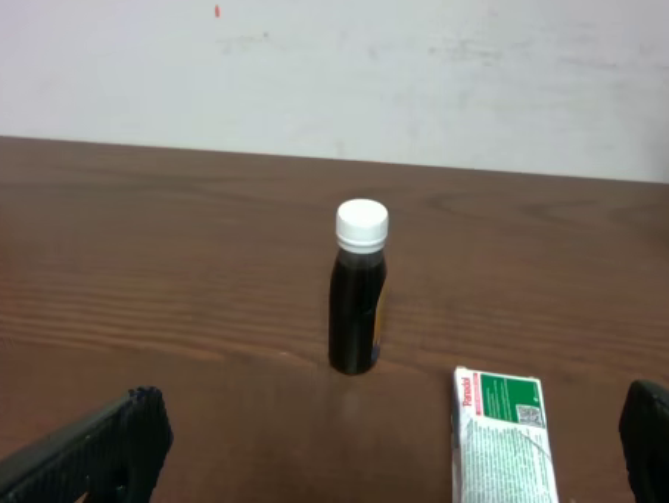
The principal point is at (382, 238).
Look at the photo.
Output the position of the small dark bottle relative to the camera: x, y, z in inches, axes x right, y down, z forward.
(-0.6, 0.9, 11.0)
